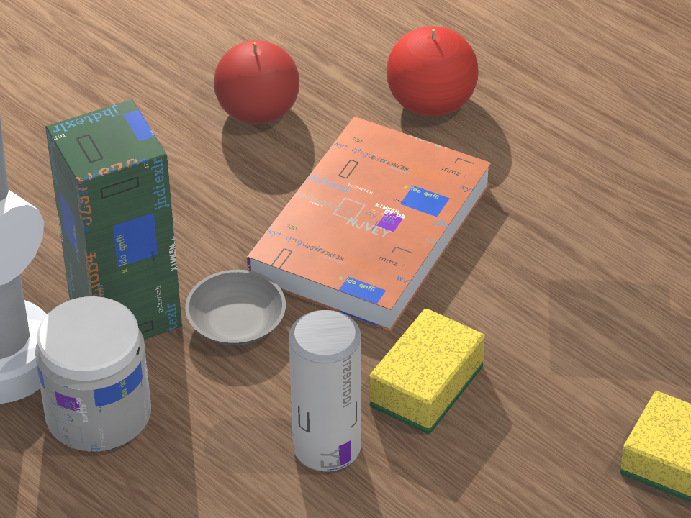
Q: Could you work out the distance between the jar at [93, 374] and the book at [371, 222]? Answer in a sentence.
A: I get 1 ft.
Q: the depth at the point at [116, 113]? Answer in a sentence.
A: That's 6 ft.
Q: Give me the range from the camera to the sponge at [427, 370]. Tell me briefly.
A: Roughly 6 ft from the viewpoint.
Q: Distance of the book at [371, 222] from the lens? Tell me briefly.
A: Estimated at 6 ft.
